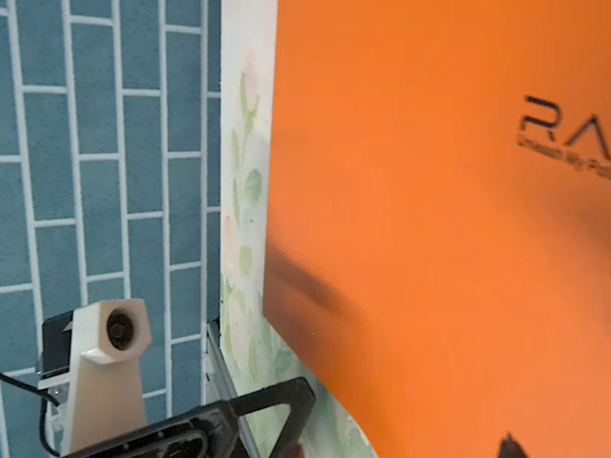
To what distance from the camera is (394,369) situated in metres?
0.201

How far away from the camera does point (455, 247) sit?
0.519ft

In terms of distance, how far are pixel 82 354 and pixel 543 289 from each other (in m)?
0.227

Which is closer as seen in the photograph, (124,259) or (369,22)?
(369,22)

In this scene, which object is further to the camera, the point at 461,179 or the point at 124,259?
the point at 124,259

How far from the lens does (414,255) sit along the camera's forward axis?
0.588 feet

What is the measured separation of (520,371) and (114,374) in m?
0.211

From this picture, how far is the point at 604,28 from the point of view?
10.1 cm

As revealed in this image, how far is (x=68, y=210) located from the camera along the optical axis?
0.556m

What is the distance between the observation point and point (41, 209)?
54.8 cm

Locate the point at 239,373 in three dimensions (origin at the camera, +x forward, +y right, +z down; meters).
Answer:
(0.518, -0.058, 0.129)

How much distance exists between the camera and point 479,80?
0.139 meters

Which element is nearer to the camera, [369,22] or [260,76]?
[369,22]

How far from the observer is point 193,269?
2.062ft

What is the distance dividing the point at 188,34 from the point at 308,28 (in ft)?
1.099

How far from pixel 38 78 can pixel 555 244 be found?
1.678 ft

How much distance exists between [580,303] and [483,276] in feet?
0.113

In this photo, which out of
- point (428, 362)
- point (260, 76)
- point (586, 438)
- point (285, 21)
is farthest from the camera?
point (260, 76)

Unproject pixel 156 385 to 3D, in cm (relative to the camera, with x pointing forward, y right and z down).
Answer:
(66.6, -17.2, 17.4)

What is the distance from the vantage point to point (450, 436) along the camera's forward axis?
0.567 feet

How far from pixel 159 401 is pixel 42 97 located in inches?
14.25

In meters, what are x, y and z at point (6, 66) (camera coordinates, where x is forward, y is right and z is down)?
(0.493, -0.264, -0.141)

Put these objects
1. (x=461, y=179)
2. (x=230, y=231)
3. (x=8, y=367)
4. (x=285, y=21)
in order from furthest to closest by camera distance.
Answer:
(x=8, y=367)
(x=230, y=231)
(x=285, y=21)
(x=461, y=179)
